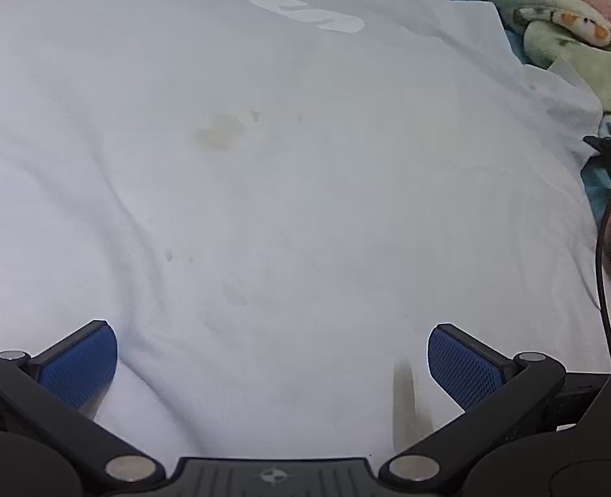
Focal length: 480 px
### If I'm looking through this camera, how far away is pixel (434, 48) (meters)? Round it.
0.40 meters

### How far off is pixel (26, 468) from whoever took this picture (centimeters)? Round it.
5 centimeters

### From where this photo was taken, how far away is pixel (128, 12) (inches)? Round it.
11 inches

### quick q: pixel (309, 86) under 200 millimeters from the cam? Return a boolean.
false

